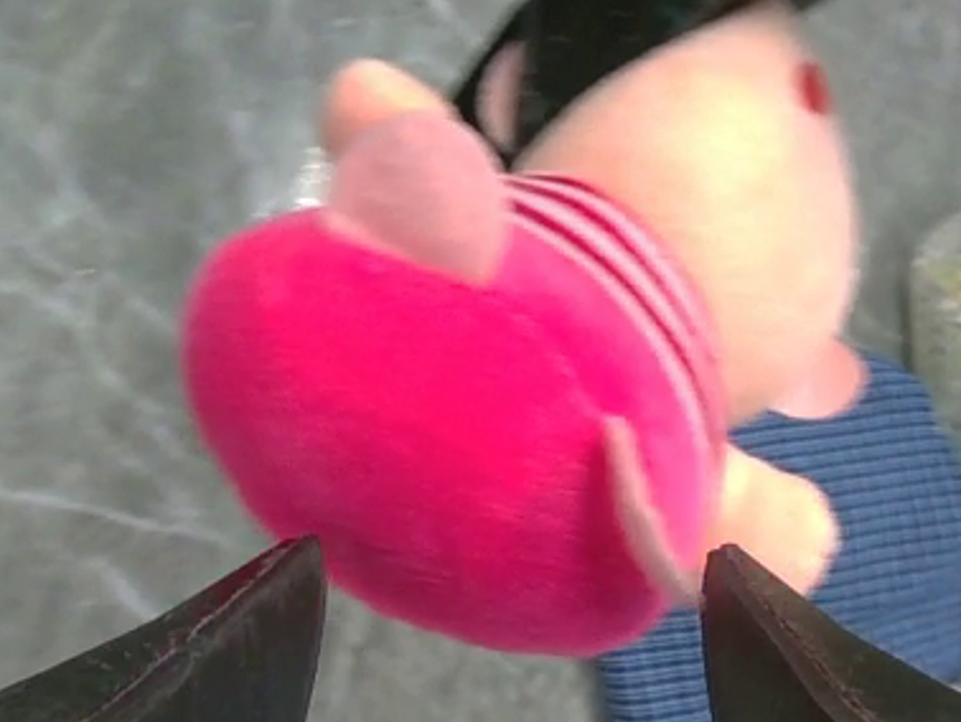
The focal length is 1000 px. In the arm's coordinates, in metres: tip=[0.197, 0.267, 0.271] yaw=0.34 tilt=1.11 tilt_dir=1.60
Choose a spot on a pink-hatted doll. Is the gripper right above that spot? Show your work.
Pink-hatted doll: pixel (476, 372)
Where the gripper would land: (507, 566)
Error right in the picture ≈ -0.008 m
Error up in the picture ≈ 0.028 m
Picture right, in the arm's axes = (cos(yaw), sin(yaw)) = (cos(0.34), sin(0.34)) = (0.943, 0.333)
Picture up, in the arm's axes = (-sin(yaw), cos(yaw)) = (-0.333, 0.943)
Move = error right × picture right + error up × picture up = -0.008 × (0.943, 0.333) + 0.028 × (-0.333, 0.943) = (-0.017, 0.024) m
New position = tip + move = (0.197, 0.267) + (-0.017, 0.024) = (0.180, 0.291) m
Length of the move = √((-0.017)² + 0.024²) = 0.029 m
Lined up (within 0.02 m)? 0.029 ≥ 0.02, so no
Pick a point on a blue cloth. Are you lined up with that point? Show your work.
Blue cloth: pixel (906, 575)
Where the gripper would land: (507, 566)
Error right in the picture ≈ 0.327 m
Error up in the picture ≈ 0.002 m
Picture right, in the arm's axes = (cos(yaw), sin(yaw)) = (cos(0.34), sin(0.34)) = (0.943, 0.333)
Picture up, in the arm's axes = (-sin(yaw), cos(yaw)) = (-0.333, 0.943)
Move = error right × picture right + error up × picture up = 0.327 × (0.943, 0.333) + 0.002 × (-0.333, 0.943) = (0.308, 0.111) m
New position = tip + move = (0.197, 0.267) + (0.308, 0.111) = (0.505, 0.378) m
Length of the move = √(0.308² + 0.111²) = 0.327 m
Lined up (within 0.02 m)? 0.327 ≥ 0.02, so no
